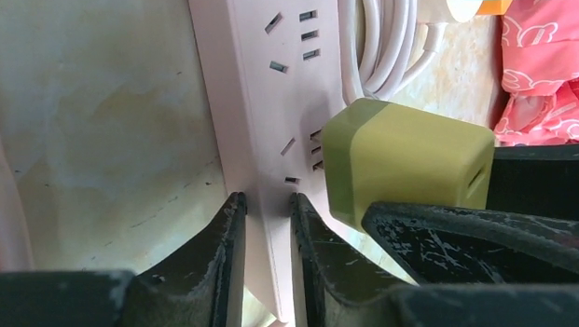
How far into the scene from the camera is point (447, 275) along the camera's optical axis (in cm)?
11.2

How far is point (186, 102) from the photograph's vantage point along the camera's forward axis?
13.8 cm

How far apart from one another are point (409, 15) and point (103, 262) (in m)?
0.19

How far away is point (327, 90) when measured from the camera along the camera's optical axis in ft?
0.47

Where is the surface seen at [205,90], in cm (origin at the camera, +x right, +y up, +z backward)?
(-3.0, 2.6, -14.3)

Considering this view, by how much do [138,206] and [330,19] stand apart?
90mm

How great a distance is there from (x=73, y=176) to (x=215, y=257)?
0.176 ft

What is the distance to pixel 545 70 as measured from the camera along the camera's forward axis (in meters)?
0.41

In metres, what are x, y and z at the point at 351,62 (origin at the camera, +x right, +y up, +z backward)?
(0.024, 0.040, -0.160)

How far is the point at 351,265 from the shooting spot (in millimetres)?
83

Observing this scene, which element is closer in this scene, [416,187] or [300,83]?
[416,187]

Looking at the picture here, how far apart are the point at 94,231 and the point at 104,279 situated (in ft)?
0.31

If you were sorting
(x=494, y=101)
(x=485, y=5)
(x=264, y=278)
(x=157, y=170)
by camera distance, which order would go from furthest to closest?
(x=494, y=101) → (x=485, y=5) → (x=264, y=278) → (x=157, y=170)

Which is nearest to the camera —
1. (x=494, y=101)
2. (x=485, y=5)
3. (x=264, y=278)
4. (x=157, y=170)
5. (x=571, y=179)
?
(x=571, y=179)

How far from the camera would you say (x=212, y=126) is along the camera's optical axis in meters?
0.15

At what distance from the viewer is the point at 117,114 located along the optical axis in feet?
0.39

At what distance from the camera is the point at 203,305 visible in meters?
0.07

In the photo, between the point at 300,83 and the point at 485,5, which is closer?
the point at 300,83

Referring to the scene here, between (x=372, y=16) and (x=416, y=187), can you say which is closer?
(x=416, y=187)

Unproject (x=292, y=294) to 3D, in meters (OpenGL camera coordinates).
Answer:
(0.001, -0.053, -0.165)

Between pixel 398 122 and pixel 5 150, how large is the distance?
0.347 feet

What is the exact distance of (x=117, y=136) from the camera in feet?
0.39

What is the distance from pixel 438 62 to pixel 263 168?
9.33 inches
